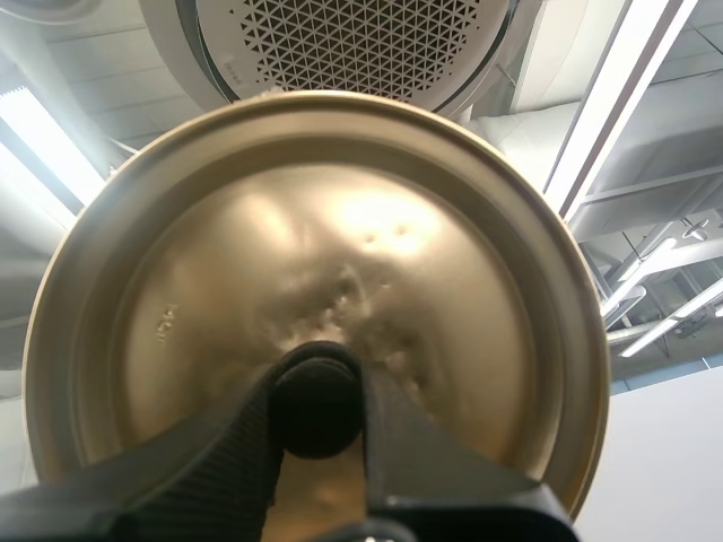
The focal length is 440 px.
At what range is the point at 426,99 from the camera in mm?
1045

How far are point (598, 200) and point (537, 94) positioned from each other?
500 millimetres

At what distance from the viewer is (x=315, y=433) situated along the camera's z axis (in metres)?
0.118

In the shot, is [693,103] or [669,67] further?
[669,67]

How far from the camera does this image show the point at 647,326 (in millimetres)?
3695

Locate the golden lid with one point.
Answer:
(340, 226)

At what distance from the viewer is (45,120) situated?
109.1cm

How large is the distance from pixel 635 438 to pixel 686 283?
11.643 ft

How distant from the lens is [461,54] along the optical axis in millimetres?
1013

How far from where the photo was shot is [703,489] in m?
0.406

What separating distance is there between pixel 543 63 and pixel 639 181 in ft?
2.047

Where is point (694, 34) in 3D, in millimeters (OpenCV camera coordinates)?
(1528, -1109, 2053)

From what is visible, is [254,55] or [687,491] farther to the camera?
[254,55]

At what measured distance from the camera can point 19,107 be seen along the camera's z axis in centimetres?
103.7

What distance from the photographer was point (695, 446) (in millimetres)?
419

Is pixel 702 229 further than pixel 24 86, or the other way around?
pixel 702 229

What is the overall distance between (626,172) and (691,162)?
0.263 metres

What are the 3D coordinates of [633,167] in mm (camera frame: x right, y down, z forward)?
(1035, -401, 1711)
